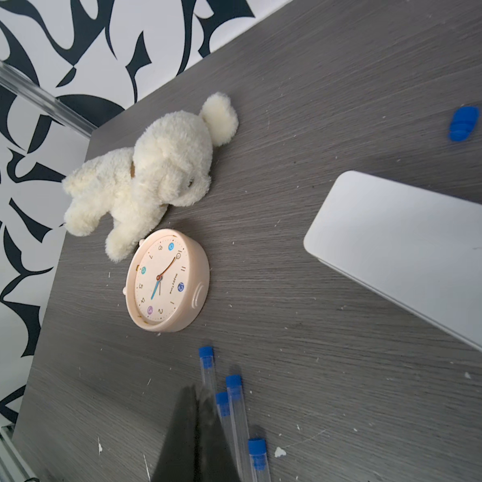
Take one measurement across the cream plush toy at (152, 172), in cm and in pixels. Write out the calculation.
Actual span ≈ 27.5 cm
Edges: (72, 234), (234, 110)
Apparent span = √((234 − 72)² + (234 − 110)²) = 204 px
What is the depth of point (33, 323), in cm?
65.0
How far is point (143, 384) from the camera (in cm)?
35.9
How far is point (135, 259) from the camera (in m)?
0.38
